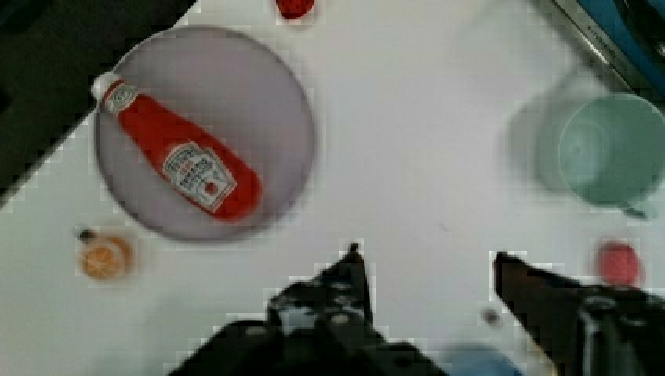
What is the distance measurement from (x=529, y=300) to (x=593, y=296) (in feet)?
0.10

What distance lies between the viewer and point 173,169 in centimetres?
51.5

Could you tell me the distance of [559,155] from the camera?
22.92 inches

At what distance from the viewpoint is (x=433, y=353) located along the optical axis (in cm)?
58.4

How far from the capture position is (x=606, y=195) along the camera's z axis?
21.93 inches

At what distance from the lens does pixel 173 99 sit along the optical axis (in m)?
0.58

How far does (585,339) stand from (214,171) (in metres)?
0.45

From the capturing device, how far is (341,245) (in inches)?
22.97

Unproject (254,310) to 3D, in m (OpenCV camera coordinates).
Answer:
(-0.104, 0.156, 0.582)

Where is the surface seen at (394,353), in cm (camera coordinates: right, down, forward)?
(1.0, 3.1, 8.7)

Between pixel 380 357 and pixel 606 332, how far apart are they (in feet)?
0.21

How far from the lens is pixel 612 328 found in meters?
0.11

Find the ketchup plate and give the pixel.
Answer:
(259,101)

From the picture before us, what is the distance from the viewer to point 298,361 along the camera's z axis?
0.10 metres

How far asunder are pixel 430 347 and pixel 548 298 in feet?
1.55
